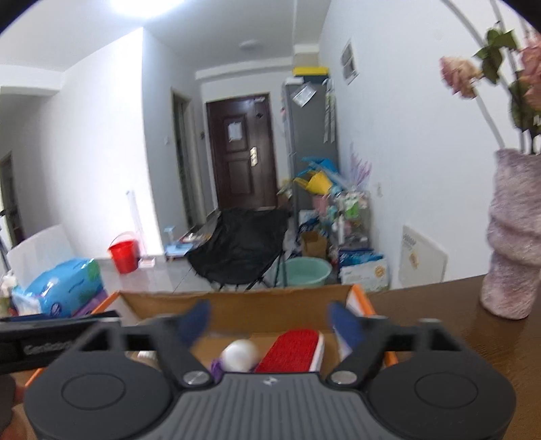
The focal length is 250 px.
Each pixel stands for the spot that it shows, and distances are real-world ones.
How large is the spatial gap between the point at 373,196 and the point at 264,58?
10.621 ft

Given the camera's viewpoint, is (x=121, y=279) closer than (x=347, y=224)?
No

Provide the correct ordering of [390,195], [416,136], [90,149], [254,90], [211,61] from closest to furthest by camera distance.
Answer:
[416,136], [390,195], [90,149], [211,61], [254,90]

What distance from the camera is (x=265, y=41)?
2646 millimetres

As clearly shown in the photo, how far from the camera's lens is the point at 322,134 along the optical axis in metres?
2.479

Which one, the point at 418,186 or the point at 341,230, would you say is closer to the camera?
the point at 418,186

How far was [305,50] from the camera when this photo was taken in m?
2.614

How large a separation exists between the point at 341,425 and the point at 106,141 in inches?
115.65

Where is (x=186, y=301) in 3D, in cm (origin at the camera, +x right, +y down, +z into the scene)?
(-10.8, 7.2, 29.9)

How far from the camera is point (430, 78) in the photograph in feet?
2.207

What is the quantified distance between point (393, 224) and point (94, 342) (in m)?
1.477

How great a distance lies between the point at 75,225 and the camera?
2.434m

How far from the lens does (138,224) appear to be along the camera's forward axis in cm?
239.0

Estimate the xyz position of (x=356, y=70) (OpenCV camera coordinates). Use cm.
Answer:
(62.2, -126.8, 144.6)

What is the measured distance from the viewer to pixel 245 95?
3.783 metres

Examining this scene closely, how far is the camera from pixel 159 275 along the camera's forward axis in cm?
227.4

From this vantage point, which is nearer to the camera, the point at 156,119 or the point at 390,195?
the point at 390,195

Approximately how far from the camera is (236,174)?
14.079 feet

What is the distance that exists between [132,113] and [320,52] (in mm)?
2365

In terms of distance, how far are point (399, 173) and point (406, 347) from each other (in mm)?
1336

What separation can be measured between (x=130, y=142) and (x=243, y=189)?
8.037 ft

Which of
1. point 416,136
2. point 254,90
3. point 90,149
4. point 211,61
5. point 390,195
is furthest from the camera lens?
point 254,90

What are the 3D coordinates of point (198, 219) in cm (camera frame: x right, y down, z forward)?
(-109.8, -37.2, 367.7)
